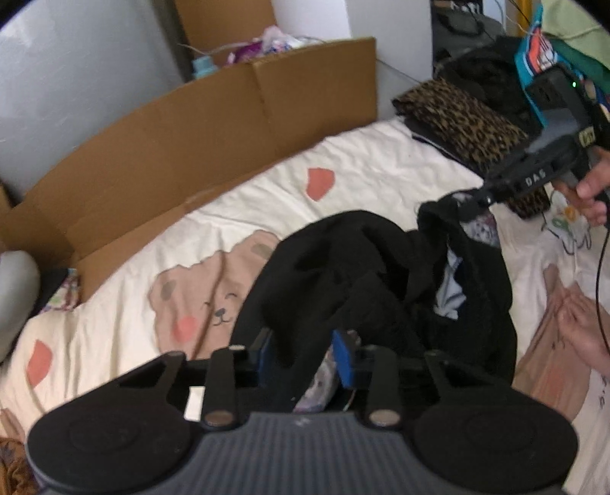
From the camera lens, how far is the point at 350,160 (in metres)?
0.47

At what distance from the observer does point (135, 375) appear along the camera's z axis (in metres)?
0.07

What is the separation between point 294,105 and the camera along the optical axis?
46.0 cm

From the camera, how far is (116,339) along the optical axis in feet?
1.09

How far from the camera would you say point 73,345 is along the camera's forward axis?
1.077 ft

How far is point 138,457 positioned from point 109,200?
22.93 inches

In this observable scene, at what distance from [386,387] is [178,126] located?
20.46 inches

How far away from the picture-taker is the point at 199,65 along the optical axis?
0.43 metres

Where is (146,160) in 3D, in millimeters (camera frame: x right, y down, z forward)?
(-293, -206, 444)

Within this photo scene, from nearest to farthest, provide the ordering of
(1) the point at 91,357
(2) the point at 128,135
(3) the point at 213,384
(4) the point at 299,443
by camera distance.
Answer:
(4) the point at 299,443
(3) the point at 213,384
(1) the point at 91,357
(2) the point at 128,135

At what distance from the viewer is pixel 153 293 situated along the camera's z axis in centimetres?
37.1

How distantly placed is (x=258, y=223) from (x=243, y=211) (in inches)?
1.83

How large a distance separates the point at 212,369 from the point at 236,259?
0.32 m

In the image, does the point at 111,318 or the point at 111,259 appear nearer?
the point at 111,318

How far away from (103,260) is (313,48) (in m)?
0.59

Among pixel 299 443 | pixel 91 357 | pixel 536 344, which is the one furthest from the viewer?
pixel 91 357

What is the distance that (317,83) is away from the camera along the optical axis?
43.1 centimetres

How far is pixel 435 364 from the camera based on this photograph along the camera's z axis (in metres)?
0.08

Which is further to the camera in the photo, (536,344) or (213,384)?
(536,344)

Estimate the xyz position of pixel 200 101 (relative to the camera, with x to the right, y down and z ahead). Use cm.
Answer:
(-17.8, -29.6, 40.4)

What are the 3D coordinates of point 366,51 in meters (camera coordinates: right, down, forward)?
(0.122, -0.407, 0.394)

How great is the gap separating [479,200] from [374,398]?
25.7 centimetres

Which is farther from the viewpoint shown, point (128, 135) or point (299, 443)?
point (128, 135)
